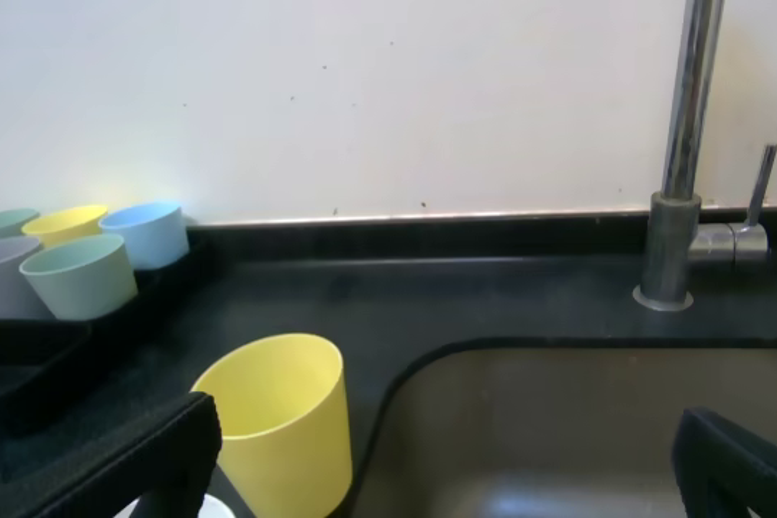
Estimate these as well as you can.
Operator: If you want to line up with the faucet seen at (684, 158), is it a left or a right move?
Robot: Right.
